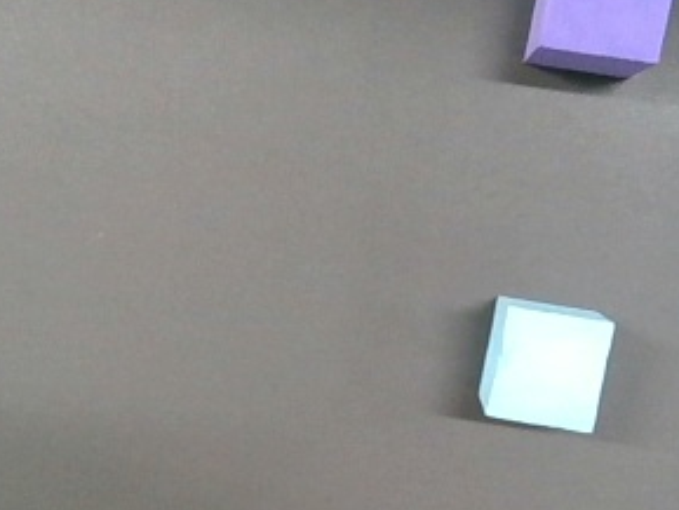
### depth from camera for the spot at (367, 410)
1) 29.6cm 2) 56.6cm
2

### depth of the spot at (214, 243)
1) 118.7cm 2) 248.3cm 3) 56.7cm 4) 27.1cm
3

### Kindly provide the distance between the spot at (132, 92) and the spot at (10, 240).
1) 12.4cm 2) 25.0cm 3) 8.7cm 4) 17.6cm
1

